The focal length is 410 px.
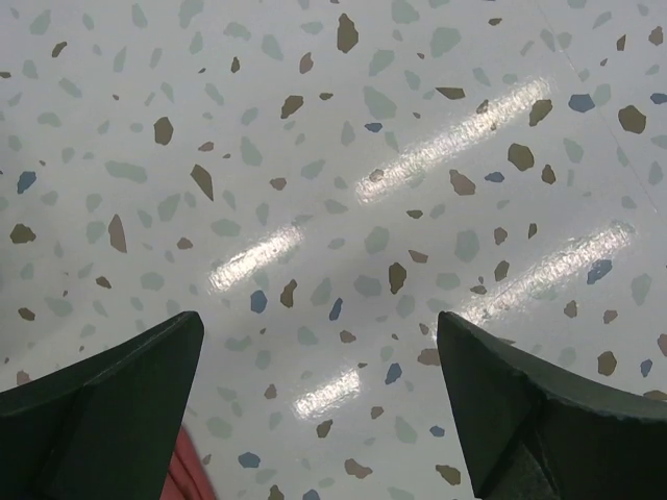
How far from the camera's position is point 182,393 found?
5.10 inches

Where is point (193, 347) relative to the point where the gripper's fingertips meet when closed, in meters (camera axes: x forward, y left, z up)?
(-0.010, 0.042, -0.008)

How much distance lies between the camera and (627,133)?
252 mm

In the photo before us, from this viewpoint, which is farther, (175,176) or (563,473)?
(175,176)

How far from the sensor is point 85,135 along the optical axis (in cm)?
28.4

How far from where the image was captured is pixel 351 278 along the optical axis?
27.2cm

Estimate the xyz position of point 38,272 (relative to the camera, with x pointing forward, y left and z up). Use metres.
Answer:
(0.293, 0.220, -0.014)

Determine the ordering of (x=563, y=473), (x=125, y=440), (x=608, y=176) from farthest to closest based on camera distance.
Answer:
(x=608, y=176), (x=125, y=440), (x=563, y=473)

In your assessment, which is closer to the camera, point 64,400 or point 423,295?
point 64,400

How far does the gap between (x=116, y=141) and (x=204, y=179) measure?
70 mm

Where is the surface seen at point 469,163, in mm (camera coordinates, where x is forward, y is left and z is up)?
(261, -83, 58)

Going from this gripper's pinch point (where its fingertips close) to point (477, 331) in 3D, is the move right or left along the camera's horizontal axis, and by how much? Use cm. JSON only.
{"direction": "right", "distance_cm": 4.8}

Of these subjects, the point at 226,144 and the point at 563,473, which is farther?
the point at 226,144

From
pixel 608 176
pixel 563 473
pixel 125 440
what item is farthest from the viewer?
pixel 608 176

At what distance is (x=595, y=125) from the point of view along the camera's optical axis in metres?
0.253

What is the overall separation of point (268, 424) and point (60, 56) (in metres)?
0.297

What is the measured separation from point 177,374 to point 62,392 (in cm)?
4.9

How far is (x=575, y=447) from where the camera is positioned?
0.064m

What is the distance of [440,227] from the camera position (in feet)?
0.870

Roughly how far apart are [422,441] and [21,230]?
1.058 feet

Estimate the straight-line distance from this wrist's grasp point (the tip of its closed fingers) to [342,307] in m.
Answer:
0.127

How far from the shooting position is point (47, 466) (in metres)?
0.069

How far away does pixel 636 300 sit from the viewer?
25.6cm

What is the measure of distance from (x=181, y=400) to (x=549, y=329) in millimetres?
230

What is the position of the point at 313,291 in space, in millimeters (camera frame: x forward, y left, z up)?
(275, 18, -26)

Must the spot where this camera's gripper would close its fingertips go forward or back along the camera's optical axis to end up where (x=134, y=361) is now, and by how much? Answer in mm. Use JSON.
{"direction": "back", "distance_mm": 50}
